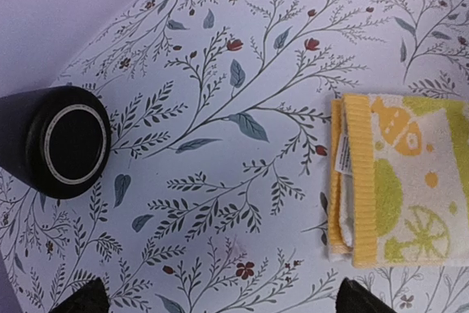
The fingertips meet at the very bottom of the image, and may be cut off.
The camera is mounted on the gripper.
To center the black cylinder on the gripper's axis, what sideways and vertical motion is required in mm?
Answer: Left 133 millimeters and up 24 millimeters
How far is the towel near (407, 198) from the end of the gripper fingers in mm?
Answer: 151 millimeters
Distance the end effector must still advance to come level with the black cylinder in mm?
Answer: 109 millimeters
